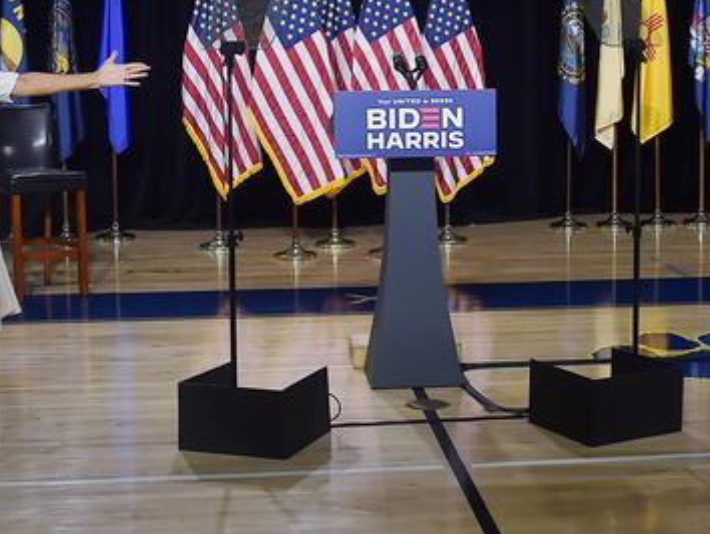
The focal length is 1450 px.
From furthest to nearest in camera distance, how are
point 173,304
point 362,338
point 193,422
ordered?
point 173,304 → point 362,338 → point 193,422

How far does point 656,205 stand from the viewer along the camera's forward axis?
10.4m

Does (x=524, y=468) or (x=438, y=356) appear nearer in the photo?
(x=524, y=468)

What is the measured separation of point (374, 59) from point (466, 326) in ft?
9.56

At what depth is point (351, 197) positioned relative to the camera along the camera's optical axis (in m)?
10.4

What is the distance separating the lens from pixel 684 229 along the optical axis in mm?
10116

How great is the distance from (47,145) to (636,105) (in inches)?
182

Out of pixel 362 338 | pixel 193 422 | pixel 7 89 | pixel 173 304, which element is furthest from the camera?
pixel 173 304

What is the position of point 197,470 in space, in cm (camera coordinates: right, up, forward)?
(-50, -65, 466)

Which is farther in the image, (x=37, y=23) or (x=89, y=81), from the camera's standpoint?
(x=37, y=23)

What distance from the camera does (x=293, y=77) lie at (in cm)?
890

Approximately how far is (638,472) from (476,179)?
6047 mm

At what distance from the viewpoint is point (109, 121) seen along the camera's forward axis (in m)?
9.63

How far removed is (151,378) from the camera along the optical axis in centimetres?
589

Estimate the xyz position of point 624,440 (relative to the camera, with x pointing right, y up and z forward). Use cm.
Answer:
(91, -59, 493)

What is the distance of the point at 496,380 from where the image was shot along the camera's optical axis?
5780 millimetres

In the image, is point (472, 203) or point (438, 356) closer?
point (438, 356)

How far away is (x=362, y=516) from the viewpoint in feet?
13.7

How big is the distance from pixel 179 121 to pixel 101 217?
882 mm

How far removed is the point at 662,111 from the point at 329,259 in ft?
8.97

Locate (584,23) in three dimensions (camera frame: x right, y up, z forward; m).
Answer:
(1.67, 1.77, 10.46)

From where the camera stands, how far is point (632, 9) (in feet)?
16.4

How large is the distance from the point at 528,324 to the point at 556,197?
13.1 ft
